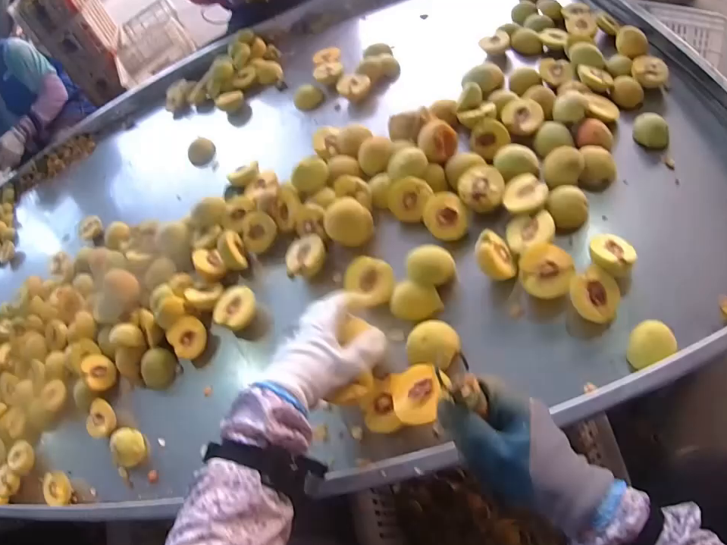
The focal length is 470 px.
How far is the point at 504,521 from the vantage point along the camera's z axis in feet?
1.853

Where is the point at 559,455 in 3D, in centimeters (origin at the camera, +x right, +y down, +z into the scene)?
(14.1, 13.4, 29.9)

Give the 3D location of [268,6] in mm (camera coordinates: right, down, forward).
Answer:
(-260, -719, 1103)

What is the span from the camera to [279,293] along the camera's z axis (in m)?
0.654

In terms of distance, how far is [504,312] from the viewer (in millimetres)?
539

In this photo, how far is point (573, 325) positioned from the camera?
0.497 m

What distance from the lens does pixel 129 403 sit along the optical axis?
63.6 cm

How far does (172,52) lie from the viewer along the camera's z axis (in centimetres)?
153.0

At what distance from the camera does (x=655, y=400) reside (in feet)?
2.122

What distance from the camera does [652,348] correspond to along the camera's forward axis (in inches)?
16.37

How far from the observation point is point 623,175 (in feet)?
1.809

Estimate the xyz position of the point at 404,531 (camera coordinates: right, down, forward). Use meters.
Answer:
(0.063, 0.408, 0.652)
